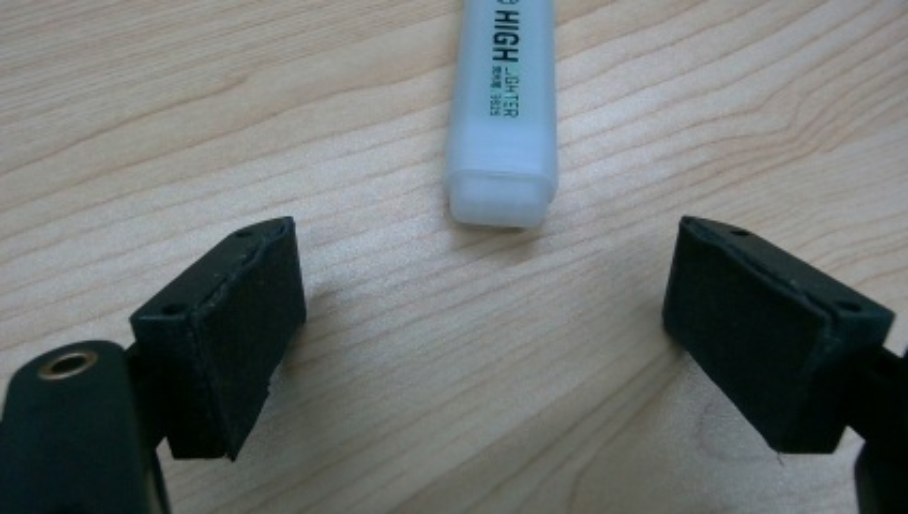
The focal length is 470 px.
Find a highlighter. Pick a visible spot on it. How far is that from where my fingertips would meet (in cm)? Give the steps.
Where the fingertips would meet: pixel (474, 237), depth ≈ 10.8 cm
Highlighter: pixel (502, 135), depth ≈ 10.4 cm
Ahead = object depth − fingertip depth = 10.4 − 10.8 = -0.4 cm
Right of the fingertips ≈ 0.6 cm
Down from the fingertips ≈ -2.3 cm
Distance = √(ahead² + right² + down²) = √((-0.4)² + 0.6² + (-2.3)²) = 2.4 cm
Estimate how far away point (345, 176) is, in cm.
11.7
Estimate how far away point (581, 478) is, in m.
0.090
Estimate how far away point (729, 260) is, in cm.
7.5
